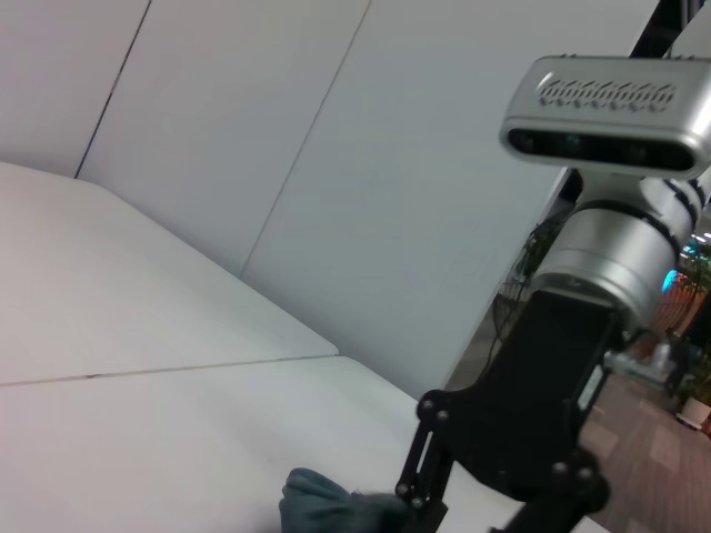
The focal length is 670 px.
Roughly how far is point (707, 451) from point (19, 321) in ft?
18.224

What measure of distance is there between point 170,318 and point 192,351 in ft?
0.255

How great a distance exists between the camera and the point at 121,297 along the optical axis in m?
0.773

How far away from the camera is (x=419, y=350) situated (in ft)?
3.235

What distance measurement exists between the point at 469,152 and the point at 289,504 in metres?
0.644

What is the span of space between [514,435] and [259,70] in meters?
0.909

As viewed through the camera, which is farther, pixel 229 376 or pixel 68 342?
pixel 229 376

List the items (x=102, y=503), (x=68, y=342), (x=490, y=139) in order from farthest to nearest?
(x=490, y=139) > (x=68, y=342) > (x=102, y=503)

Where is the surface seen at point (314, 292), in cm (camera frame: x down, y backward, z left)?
(3.5, -105.9, 5.2)

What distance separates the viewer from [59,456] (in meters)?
0.451

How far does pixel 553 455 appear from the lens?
1.104ft

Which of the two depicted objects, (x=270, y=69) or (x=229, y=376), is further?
(x=270, y=69)

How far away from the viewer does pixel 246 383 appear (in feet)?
2.318

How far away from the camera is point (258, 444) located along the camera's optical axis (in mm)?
594

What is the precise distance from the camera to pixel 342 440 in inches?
27.18

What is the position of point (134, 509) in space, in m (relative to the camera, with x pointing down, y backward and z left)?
(0.153, -0.437, 0.136)

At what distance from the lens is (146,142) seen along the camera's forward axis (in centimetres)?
120.6

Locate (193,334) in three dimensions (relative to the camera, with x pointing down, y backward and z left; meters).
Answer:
(0.073, -0.765, 0.174)

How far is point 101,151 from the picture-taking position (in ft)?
4.057

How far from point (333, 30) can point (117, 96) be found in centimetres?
42.8

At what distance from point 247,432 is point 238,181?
24.02 inches

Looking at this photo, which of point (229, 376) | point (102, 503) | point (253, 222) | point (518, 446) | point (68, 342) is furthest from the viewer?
point (253, 222)

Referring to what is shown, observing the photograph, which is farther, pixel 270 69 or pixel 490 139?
pixel 270 69
